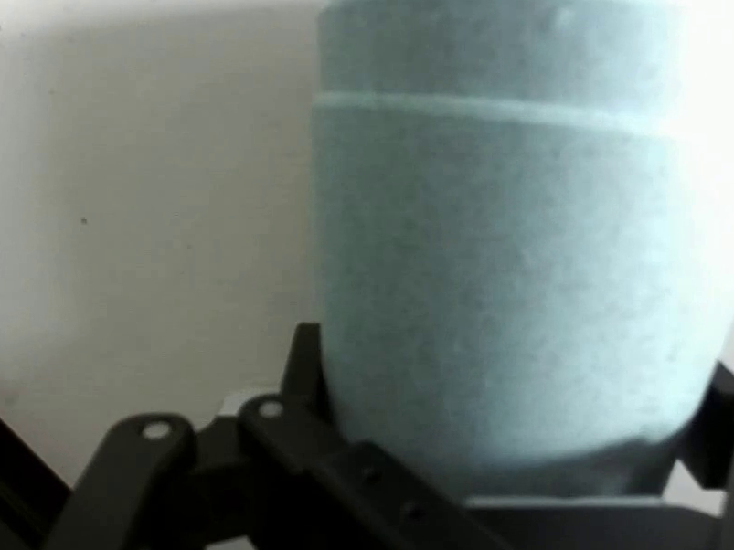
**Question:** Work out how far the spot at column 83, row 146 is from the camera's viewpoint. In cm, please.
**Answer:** That's 18.4 centimetres.

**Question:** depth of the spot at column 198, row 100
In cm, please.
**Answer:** The spot at column 198, row 100 sits about 18.1 centimetres away.

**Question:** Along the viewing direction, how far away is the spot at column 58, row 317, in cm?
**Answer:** About 19.1 centimetres from the camera.

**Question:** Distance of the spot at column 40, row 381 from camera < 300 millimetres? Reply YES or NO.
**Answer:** YES

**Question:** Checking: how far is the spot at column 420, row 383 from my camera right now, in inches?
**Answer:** Roughly 4.4 inches from the viewpoint.

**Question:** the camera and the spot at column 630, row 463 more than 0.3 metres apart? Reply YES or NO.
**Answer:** NO

